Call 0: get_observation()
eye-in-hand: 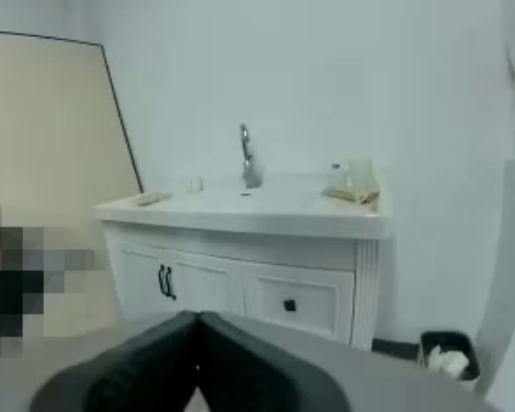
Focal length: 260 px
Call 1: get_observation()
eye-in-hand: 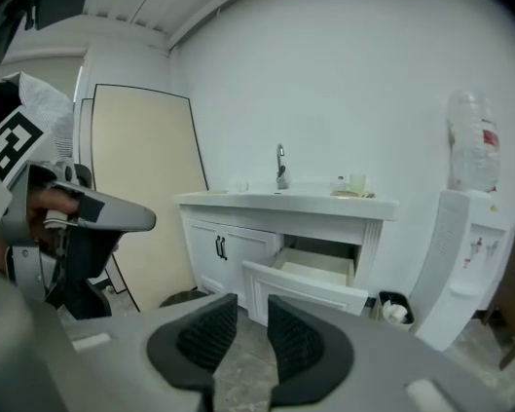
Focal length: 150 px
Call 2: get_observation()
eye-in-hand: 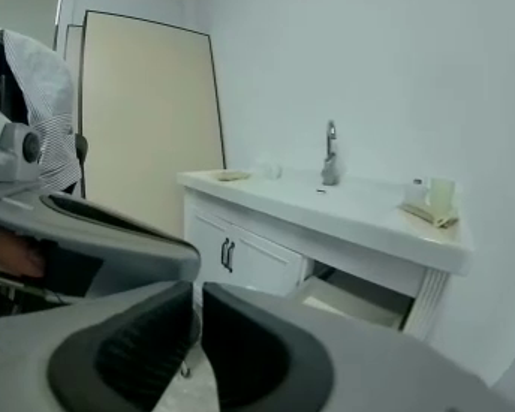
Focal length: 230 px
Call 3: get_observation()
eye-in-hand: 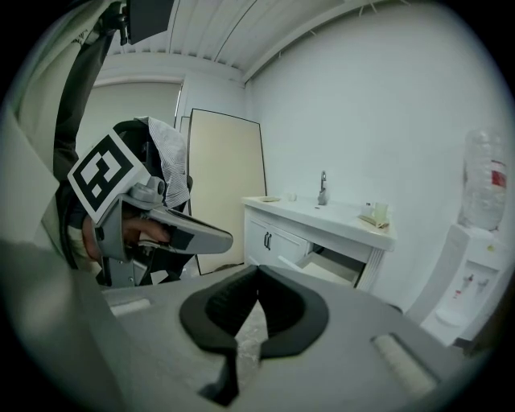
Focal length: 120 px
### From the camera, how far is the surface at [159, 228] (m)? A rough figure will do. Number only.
0.10

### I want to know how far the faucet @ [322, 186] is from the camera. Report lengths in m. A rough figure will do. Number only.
0.86

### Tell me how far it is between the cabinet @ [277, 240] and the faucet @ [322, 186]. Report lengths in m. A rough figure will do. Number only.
0.53

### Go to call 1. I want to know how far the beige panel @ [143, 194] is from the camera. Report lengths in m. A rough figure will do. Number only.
0.88

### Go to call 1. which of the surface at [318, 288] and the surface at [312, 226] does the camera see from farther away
surface at [312, 226]

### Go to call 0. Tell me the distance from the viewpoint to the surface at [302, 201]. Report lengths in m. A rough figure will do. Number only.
0.79

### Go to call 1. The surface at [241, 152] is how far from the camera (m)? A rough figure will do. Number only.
1.08

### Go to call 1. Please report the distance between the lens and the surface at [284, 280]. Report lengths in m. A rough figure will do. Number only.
0.29

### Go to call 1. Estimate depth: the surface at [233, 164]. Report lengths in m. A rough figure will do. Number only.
1.14

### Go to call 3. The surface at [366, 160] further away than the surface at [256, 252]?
no

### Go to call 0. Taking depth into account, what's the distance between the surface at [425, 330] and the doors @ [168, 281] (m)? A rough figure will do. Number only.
1.02

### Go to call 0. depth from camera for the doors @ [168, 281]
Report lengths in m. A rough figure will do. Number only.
0.84

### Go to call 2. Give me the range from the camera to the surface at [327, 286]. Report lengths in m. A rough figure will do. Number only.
0.58

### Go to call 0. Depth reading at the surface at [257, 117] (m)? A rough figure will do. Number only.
1.06

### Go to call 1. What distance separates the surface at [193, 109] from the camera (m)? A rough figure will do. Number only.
1.27

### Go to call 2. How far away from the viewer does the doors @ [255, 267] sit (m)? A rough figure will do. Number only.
0.75

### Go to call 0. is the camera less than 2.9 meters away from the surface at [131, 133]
yes

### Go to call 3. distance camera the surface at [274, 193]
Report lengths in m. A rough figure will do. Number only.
1.41

